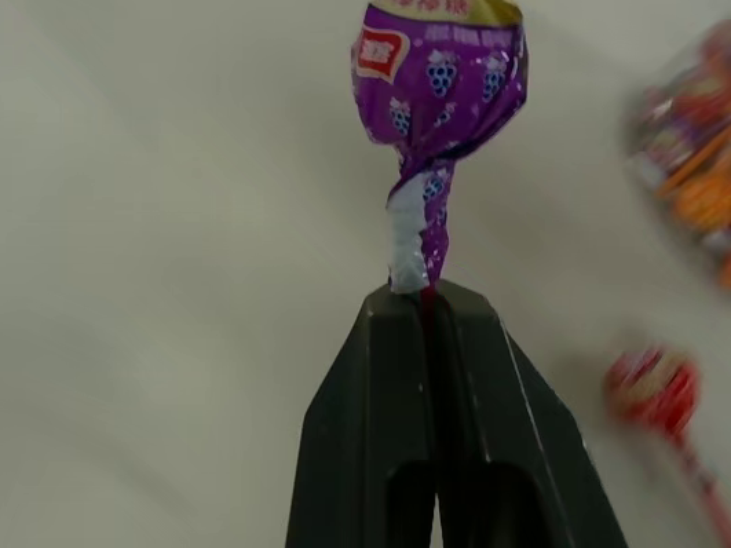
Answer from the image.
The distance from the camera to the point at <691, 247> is 20.8 centimeters.
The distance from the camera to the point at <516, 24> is 8.3 centimeters.
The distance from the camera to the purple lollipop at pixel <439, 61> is 7.8 centimeters.
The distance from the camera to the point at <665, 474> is 15.7 centimeters.
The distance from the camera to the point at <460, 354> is 7.0 centimeters.
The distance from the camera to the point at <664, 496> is 15.5 centimeters.
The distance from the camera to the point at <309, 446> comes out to 6.2 centimeters.
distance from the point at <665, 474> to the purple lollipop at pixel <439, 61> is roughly 14.3 centimeters
